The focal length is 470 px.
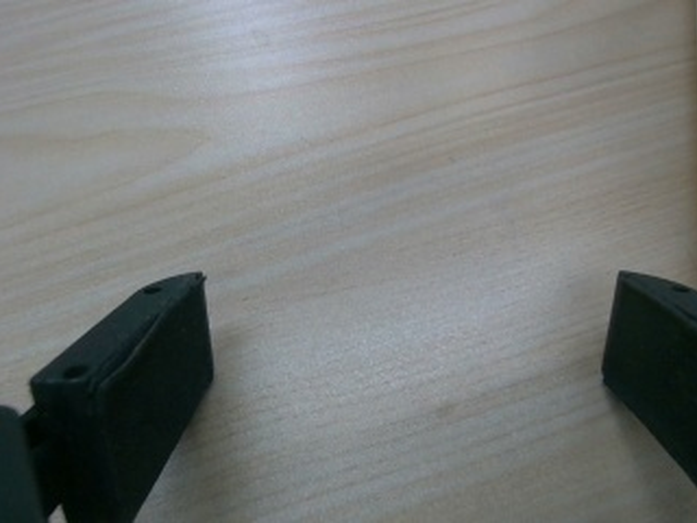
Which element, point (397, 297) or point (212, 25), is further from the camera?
point (212, 25)

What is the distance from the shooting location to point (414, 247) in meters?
0.13

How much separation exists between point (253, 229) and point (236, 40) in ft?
0.24

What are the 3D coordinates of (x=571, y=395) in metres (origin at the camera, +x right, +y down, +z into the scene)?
(0.054, 0.033, 0.112)

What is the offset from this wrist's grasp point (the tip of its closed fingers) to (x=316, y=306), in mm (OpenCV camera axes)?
(-23, 4, 9)

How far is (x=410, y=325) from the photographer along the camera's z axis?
0.12m

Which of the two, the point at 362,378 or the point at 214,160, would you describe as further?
the point at 214,160

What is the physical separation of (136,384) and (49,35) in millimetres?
147

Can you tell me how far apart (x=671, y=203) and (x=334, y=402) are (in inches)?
4.43

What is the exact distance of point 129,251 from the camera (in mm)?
125

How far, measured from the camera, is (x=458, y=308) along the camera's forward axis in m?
0.12

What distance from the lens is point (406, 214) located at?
5.14 inches

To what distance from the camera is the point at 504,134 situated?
5.63 inches

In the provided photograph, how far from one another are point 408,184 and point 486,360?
5.3 cm

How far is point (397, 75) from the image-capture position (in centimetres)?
15.3

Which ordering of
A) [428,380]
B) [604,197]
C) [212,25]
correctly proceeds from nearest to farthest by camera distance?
[428,380] → [604,197] → [212,25]

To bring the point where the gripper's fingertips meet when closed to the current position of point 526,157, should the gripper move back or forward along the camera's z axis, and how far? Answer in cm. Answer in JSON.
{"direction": "forward", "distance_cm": 2.7}

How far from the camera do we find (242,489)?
0.338ft

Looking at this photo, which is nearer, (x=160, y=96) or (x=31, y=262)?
(x=31, y=262)

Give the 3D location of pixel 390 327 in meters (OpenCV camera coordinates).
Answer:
(0.011, 0.017, 0.119)

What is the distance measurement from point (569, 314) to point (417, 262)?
42mm

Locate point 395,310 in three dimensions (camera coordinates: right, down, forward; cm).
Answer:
(1.2, 1.3, 12.1)

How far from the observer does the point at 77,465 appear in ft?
0.21

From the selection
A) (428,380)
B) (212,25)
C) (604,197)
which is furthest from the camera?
(212,25)

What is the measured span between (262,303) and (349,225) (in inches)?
1.22

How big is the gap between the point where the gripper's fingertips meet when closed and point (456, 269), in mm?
20

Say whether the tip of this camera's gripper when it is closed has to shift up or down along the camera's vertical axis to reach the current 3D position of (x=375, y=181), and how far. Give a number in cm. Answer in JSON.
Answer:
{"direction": "up", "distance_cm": 3.0}
